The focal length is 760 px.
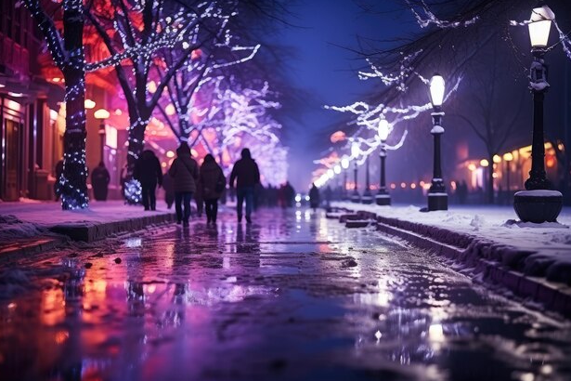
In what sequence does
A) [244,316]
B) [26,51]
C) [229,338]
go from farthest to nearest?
[26,51] → [244,316] → [229,338]

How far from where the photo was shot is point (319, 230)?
1947cm

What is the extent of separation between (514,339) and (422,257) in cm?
643

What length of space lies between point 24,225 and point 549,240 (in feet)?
27.7

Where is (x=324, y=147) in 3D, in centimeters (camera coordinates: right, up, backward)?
(408, 452, -7925)

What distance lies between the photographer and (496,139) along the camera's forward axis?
56402mm

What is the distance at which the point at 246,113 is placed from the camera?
4930cm

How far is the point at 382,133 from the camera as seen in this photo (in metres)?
32.3

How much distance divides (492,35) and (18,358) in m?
16.2

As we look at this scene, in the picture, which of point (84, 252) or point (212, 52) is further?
point (212, 52)

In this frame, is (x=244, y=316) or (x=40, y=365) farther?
(x=244, y=316)

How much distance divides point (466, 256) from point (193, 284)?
3974mm

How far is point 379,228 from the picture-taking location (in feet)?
66.5

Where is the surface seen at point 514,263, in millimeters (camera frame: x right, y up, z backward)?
(2385, -758, -7880)

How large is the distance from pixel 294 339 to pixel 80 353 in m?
1.35

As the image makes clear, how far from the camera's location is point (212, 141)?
200 ft

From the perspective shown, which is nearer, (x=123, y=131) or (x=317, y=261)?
(x=317, y=261)

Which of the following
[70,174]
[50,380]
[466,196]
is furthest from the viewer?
[466,196]

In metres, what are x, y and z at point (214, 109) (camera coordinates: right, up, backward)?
(-4.35, 5.01, -46.68)

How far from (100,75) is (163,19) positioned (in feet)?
43.9

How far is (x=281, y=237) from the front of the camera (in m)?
16.4

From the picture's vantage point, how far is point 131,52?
2101 cm

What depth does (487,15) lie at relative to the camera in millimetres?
15716
